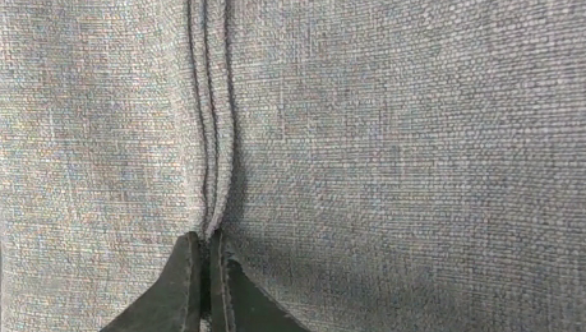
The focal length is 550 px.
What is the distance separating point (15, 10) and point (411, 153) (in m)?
0.112

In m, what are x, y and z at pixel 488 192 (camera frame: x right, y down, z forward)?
(0.042, 0.006, 0.126)

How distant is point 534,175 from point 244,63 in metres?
0.070

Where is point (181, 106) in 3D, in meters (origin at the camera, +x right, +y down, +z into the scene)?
(-0.029, -0.015, 0.142)

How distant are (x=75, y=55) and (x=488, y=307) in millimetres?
122

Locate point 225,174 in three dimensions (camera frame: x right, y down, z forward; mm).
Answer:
(-18, 2, 140)

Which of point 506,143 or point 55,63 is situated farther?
point 55,63

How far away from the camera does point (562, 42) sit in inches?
4.69

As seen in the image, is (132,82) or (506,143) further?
(132,82)

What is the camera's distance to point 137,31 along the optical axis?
0.477 feet

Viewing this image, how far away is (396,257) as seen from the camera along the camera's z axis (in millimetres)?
133

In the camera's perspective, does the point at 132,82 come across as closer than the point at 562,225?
No

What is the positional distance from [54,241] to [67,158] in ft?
0.081

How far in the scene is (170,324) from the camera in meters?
0.084

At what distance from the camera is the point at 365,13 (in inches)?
5.21

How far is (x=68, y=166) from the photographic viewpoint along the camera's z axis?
0.149 m

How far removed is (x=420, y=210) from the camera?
13.1 centimetres

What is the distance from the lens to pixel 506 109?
0.123m

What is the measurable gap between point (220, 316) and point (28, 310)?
95 mm

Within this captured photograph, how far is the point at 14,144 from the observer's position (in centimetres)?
15.0

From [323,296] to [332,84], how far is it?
0.171 feet
